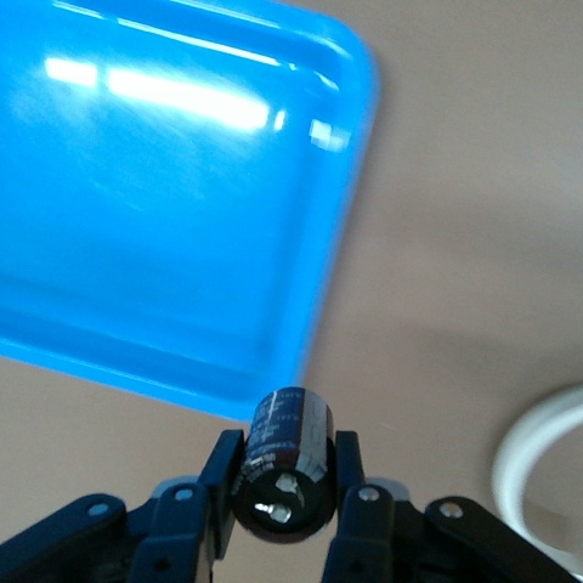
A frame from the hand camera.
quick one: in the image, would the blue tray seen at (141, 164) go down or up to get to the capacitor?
Down.
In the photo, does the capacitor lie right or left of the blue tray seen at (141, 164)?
Right.
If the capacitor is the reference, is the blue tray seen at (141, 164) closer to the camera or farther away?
Farther.
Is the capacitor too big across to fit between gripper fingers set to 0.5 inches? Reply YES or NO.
YES.
